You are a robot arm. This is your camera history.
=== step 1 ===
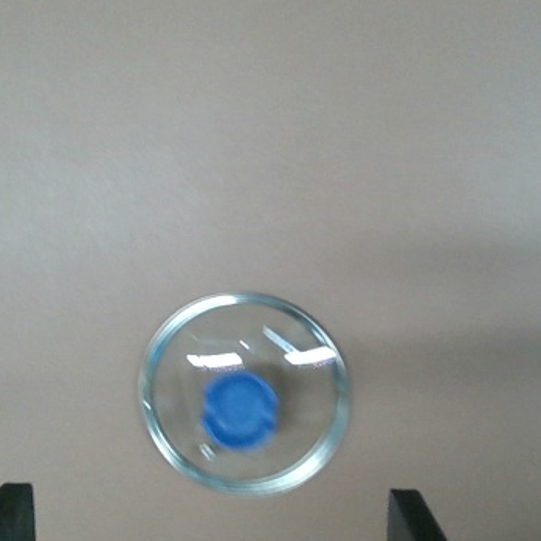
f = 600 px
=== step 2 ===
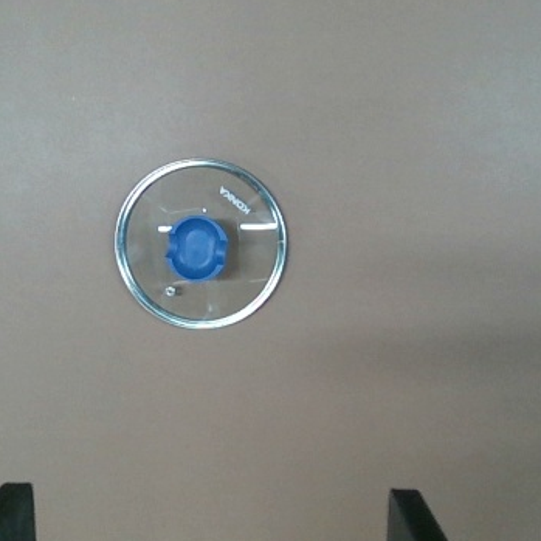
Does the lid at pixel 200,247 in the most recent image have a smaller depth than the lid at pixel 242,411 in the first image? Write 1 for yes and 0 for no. 0
